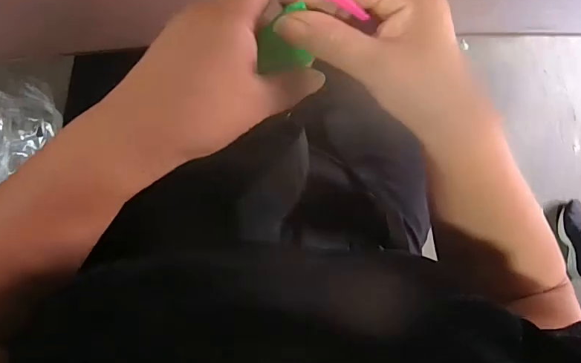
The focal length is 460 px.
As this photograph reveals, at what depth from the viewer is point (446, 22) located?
232 mm

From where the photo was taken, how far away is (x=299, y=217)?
32.1 centimetres

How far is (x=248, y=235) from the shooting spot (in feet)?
0.98

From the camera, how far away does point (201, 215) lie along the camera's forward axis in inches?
11.50

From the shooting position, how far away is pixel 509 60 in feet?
3.59

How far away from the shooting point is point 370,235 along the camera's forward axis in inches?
13.39
